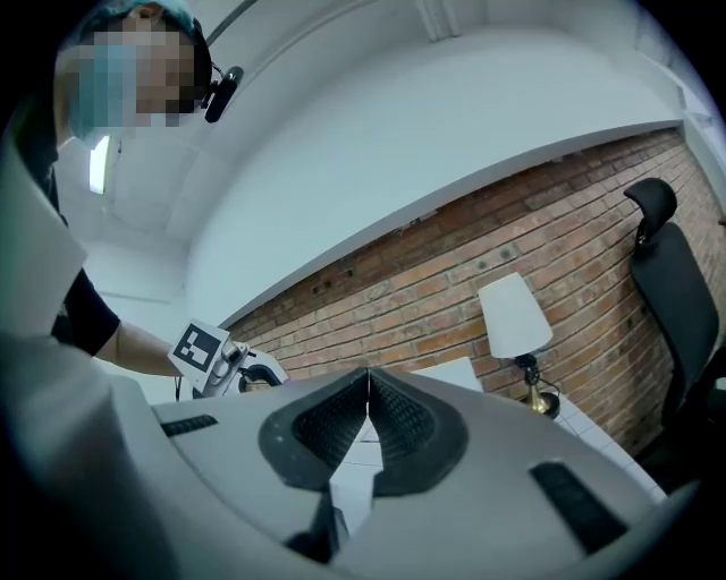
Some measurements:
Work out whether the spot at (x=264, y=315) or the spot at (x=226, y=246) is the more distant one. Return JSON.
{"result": "spot at (x=226, y=246)"}
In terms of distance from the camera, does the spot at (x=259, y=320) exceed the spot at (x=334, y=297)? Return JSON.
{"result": true}
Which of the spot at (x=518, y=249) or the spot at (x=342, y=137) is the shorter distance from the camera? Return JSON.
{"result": "spot at (x=518, y=249)"}
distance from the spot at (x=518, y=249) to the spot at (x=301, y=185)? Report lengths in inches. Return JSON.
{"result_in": 35.9}
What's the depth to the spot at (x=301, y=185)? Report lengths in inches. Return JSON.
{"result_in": 28.2}
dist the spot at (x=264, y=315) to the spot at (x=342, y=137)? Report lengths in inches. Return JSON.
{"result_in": 40.7}
